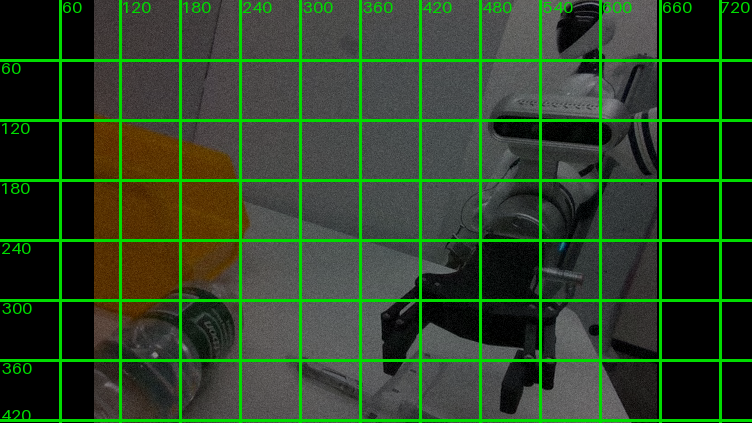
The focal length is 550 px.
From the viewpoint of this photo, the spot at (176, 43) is 72.1 cm away.
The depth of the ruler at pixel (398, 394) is 42.2 cm.
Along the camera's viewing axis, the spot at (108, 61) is 60.0 cm out.
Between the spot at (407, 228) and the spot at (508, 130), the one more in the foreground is the spot at (508, 130).
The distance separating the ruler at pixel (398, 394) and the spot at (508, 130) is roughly 21.2 cm.
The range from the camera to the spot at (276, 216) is 81.1 cm.
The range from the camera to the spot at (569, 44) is 192.6 cm.
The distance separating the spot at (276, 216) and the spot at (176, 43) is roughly 26.6 cm.
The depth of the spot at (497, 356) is 55.4 cm.
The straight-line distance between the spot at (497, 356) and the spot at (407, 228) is 32.6 cm.
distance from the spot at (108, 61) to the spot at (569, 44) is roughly 168.3 cm
